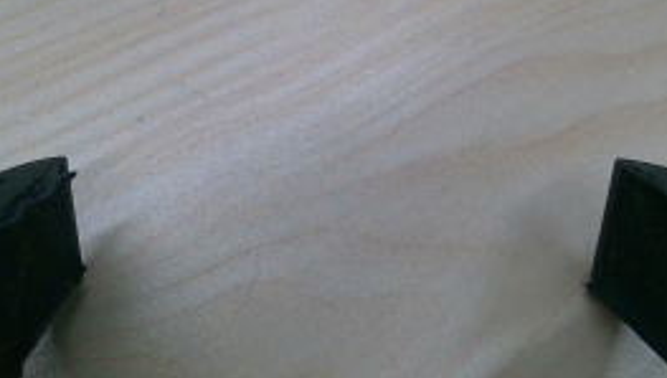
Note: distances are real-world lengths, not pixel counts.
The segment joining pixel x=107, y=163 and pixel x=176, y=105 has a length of 1.8 cm.
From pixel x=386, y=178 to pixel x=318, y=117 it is 1.9 cm.
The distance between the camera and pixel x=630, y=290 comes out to 8.0 cm.
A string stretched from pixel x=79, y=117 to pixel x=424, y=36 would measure 7.7 cm.
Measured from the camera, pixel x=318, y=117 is 11.3 cm away.
